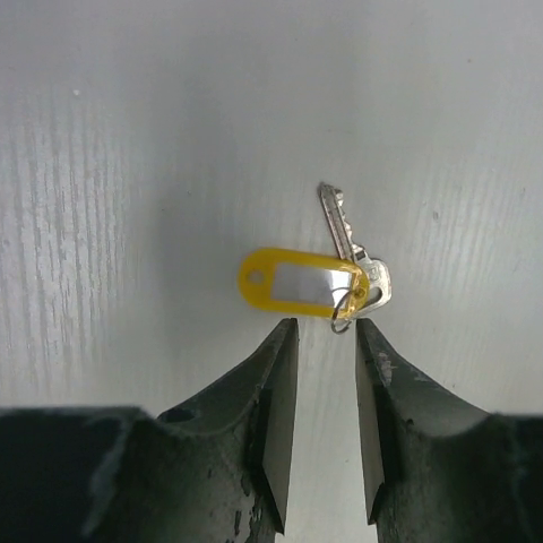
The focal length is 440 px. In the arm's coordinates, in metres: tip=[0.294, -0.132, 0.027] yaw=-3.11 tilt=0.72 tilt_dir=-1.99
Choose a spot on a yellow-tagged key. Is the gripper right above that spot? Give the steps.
Yellow-tagged key: at (281, 279)
Where the gripper would land: (310, 313)
Offset right in the picture ≈ -0.011 m
Offset up in the picture ≈ 0.014 m
Picture right, in the arm's axes = (cos(yaw), sin(yaw)) = (cos(-3.11), sin(-3.11)) = (-1.000, -0.032)
Picture up, in the arm's axes = (-sin(yaw), cos(yaw)) = (0.032, -1.000)
Move = offset right · picture right + offset up · picture up = -0.011 · (-1.000, -0.032) + 0.014 · (0.032, -1.000) = (0.011, -0.014) m
Target = tip + move = (0.294, -0.132) + (0.011, -0.014) = (0.305, -0.146) m
Length of the move = √(0.011² + (-0.014)²) = 0.018 m
Lined up (within 0.02 m)? 0.018 < 0.02, so yes
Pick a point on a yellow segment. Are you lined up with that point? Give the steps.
Yellow segment: at (258, 270)
Where the gripper would land: (310, 313)
Offset right in the picture ≈ -0.018 m
Offset up in the picture ≈ 0.019 m
Picture right, in the arm's axes = (cos(yaw), sin(yaw)) = (cos(-3.11), sin(-3.11)) = (-1.000, -0.032)
Picture up, in the arm's axes = (-sin(yaw), cos(yaw)) = (0.032, -1.000)
Move = offset right · picture right + offset up · picture up = -0.018 · (-1.000, -0.032) + 0.019 · (0.032, -1.000) = (0.019, -0.018) m
Target = tip + move = (0.294, -0.132) + (0.019, -0.018) = (0.313, -0.150) m
Length of the move = √(0.019² + (-0.018)²) = 0.026 m
Lined up (within 0.02 m)? 0.026 ≥ 0.02, so no
